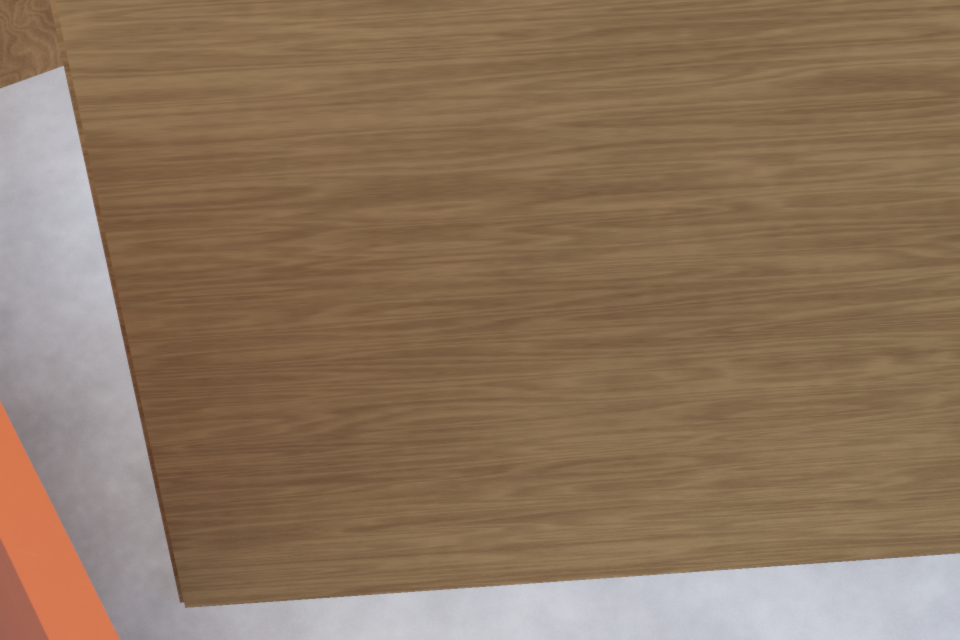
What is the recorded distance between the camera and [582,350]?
0.986m

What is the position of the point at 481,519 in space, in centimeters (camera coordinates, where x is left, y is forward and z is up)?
(-0.1, 109.3, -10.6)

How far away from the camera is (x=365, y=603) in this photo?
1140 millimetres

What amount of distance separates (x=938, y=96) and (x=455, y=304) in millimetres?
237

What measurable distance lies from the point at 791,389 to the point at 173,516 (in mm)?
323

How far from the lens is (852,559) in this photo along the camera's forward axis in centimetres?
115.6

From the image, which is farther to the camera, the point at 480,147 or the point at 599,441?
the point at 599,441

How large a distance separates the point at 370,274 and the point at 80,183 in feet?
1.519

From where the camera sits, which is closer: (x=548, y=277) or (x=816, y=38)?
(x=816, y=38)

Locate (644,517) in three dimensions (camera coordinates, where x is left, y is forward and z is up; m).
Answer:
(-0.088, 1.105, -0.106)

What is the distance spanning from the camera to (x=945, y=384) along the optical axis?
1.033 metres

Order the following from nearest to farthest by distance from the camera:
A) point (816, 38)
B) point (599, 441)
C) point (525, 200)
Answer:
point (816, 38) → point (525, 200) → point (599, 441)

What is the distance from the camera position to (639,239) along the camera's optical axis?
0.926m

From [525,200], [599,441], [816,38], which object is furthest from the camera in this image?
[599,441]

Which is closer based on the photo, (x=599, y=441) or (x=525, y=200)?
(x=525, y=200)

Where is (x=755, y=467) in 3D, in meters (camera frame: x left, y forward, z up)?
(-0.144, 1.076, -0.077)

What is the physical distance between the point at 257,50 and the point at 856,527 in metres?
0.483

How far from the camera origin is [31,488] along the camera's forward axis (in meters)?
0.699

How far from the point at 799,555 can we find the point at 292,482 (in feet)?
0.964

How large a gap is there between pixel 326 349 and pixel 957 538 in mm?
397

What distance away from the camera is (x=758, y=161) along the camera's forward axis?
2.928 feet

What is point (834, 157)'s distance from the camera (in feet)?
2.934

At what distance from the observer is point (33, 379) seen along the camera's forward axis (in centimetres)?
123.7
